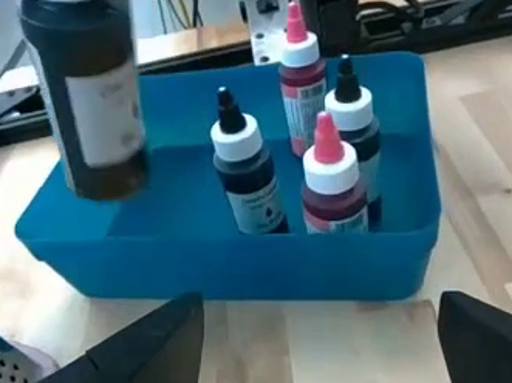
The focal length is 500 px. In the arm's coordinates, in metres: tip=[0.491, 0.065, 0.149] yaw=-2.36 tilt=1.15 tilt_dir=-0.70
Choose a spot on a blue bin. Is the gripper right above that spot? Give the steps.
Blue bin: at (229, 257)
Where the gripper would land: below the image
Error right in the image ≈ -0.062 m
Error up in the image ≈ 0.122 m
Image right, in the arm's axes = (cos(yaw), sin(yaw)) = (cos(-2.36), sin(-2.36)) = (-0.710, -0.704)
Image up, in the arm's axes = (-sin(yaw), cos(yaw)) = (0.704, -0.710)
Move = error right × image right + error up × image up = -0.062 × (-0.710, -0.704) + 0.122 × (0.704, -0.710) = (0.130, -0.043) m
Goal = tip + move = (0.491, 0.065) + (0.130, -0.043) = (0.621, 0.022) m
Length of the move = √(0.130² + (-0.043)²) = 0.137 m
Lined up (within 0.02 m)? 0.137 ≥ 0.02, so no
